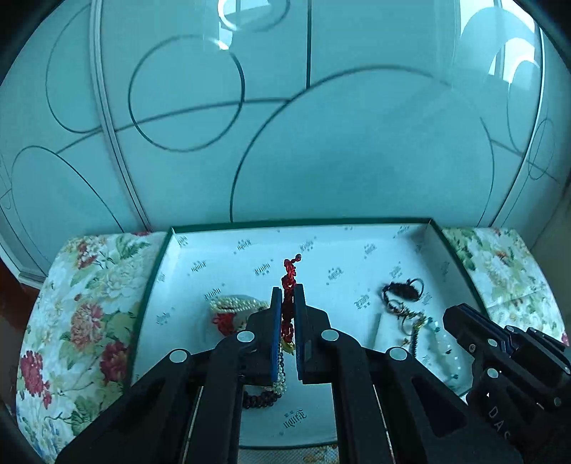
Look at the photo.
Looking through the camera, the surface at (282, 72) is about 18 cm away.
The photo places the surface at (370, 129) at a depth of 23 cm.
The scene depth at the surface at (296, 417) is 13 cm.
The Euclidean distance from the surface at (352, 207) to the surface at (228, 290) measures 21 cm.
Relative to the camera, the surface at (352, 207) sits at a depth of 31 cm.
Between the surface at (228, 290) and the surface at (332, 231), the object deeper in the scene is the surface at (332, 231).
The photo places the surface at (393, 103) at a depth of 20 cm.
